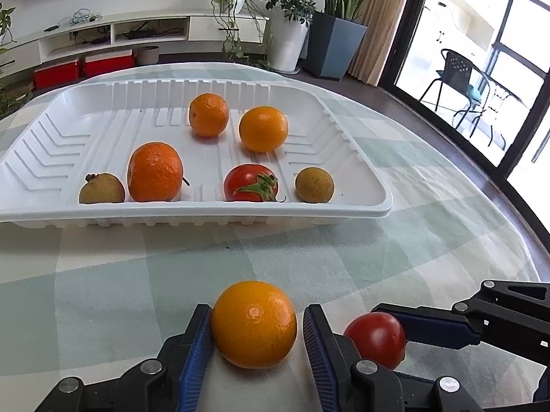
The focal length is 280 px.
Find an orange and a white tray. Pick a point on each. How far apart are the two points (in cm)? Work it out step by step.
Orange: pixel (254, 330), depth ≈ 10.1 cm
White tray: pixel (184, 213), depth ≈ 13.4 cm
Difference in the image plane ≈ 5.8 cm
Depth difference = 13.4 - 10.1 = 3.3 cm
Straight-line distance = √(difference in the image plane² + depth difference²) = √(5.8² + 3.3²) = 6.7 cm
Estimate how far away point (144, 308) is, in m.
0.127
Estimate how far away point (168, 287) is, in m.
0.136
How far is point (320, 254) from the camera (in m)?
0.166
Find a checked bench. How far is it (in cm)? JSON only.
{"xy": [37, 314], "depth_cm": 11.0}
